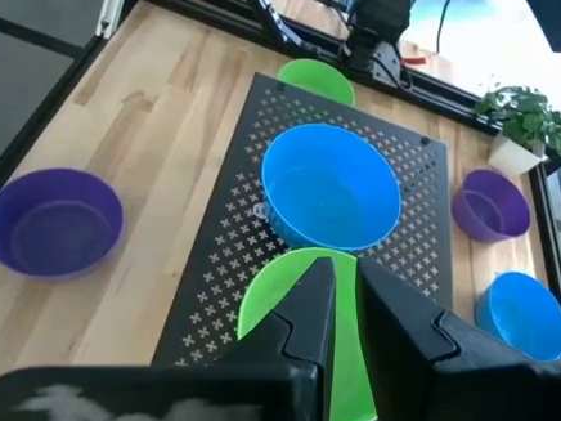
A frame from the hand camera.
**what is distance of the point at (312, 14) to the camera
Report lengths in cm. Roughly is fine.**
79

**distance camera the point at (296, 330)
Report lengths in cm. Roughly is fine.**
7

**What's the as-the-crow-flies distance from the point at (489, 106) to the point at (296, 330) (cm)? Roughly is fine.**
75

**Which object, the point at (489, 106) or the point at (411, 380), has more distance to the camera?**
point at (489, 106)

